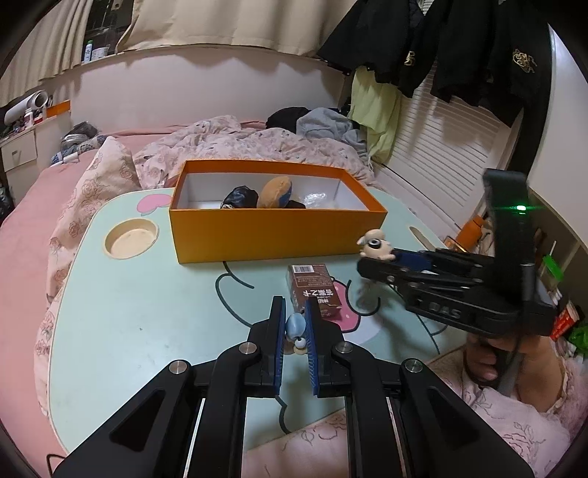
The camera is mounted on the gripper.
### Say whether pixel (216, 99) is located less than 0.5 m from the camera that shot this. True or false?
false

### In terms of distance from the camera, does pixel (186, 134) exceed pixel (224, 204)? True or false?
true

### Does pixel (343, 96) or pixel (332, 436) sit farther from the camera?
pixel (343, 96)

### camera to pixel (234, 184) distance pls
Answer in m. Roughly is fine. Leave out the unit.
0.30

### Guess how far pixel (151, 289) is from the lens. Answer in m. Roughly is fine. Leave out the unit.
0.19

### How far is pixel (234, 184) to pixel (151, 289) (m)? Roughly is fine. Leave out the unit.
0.18

